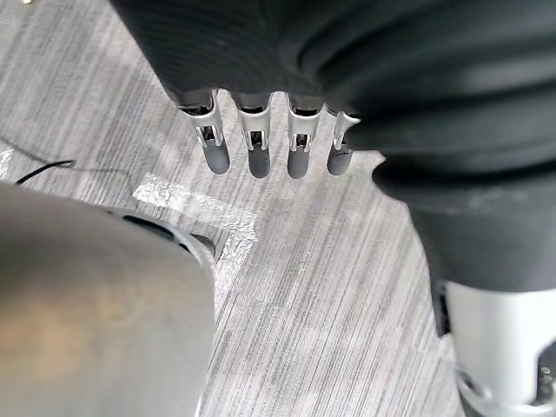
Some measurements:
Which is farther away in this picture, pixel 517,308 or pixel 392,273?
Pixel 392,273.
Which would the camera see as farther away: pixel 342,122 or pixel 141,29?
Pixel 342,122.
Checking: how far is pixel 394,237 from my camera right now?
64.0 centimeters.
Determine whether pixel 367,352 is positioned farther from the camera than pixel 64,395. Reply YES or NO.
YES.
